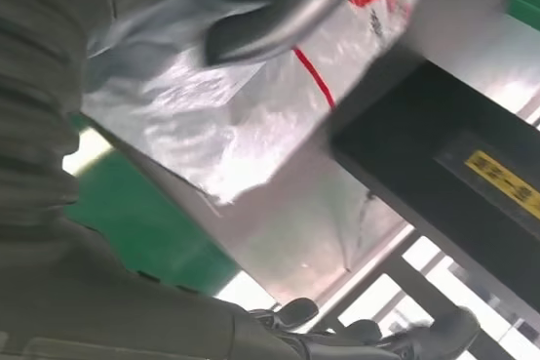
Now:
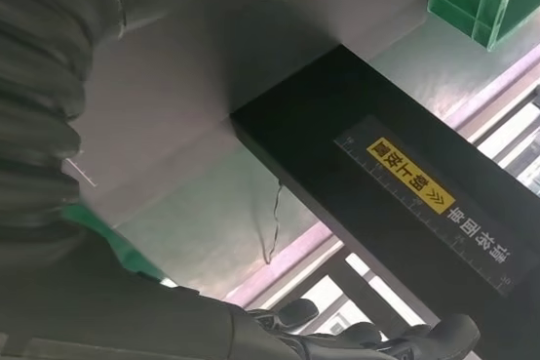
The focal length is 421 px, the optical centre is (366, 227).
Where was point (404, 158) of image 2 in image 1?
[504, 170]
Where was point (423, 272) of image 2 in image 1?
[537, 284]
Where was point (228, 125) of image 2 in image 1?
[327, 149]
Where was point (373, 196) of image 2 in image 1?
[478, 210]
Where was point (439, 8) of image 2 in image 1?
[517, 10]
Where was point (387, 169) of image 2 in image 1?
[489, 182]
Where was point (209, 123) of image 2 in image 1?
[311, 149]
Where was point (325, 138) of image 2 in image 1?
[423, 155]
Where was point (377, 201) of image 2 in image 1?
[483, 215]
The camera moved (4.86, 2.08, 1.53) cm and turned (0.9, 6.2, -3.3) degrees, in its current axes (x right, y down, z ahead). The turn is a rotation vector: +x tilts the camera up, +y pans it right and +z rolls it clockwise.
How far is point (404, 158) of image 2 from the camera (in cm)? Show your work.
Same point in image 1: (504, 170)
Lens distortion: small
Corrected for the turn = (504, 170) rotated by (-0.9, -6.2, 3.3) degrees = (458, 185)
Disparity in x = 458 - 404 = 54 px
Pixels from centre = 458 - 366 = 92 px
Depth = (focal length × move right - pixels from centre × move ahead) / disparity = (421 × 4.86 - 92 × 1.53) / 54 = (2046.06 - 140.76) / 54 = 1905.3 / 54 = 35.3 cm
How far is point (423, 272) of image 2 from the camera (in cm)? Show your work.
Same point in image 1: (537, 284)
Lens distortion: small
Corrected for the turn = (537, 284) rotated by (-0.9, -6.2, 3.3) degrees = (483, 297)
Disparity in x = 483 - 423 = 60 px
Pixels from centre = 483 - 366 = 117 px
Depth = (focal length × move right - pixels from centre × move ahead) / disparity = (421 × 4.86 - 117 × 1.53) / 60 = (2046.06 - 179.01) / 60 = 1867.05 / 60 = 31.1 cm
